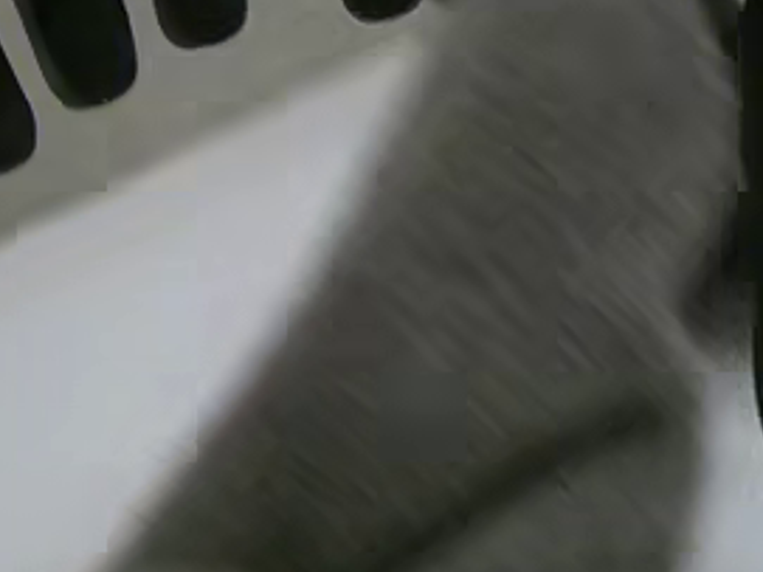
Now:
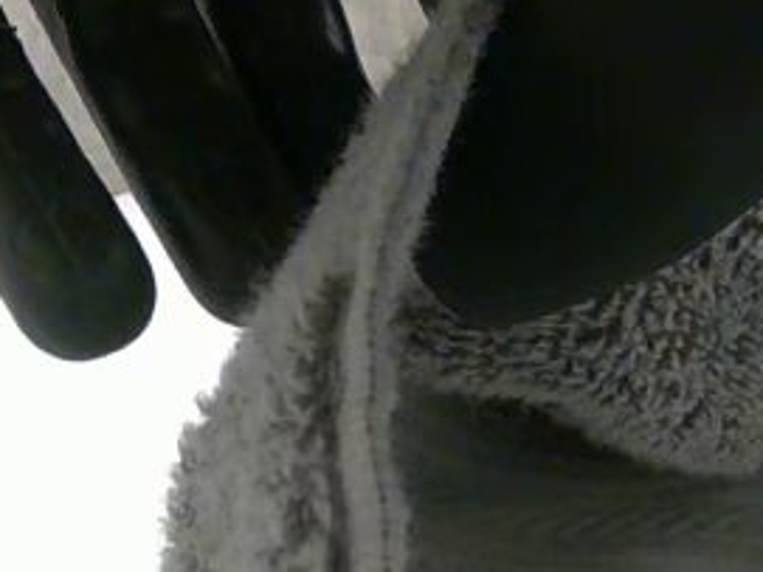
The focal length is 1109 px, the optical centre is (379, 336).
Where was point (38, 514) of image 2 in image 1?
out of view
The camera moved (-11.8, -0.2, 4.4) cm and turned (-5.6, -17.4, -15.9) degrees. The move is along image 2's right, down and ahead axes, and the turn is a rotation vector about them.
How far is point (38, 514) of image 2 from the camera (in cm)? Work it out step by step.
Same point in image 1: out of view, so can't triangulate
Estimated depth ≈ 36.4 cm
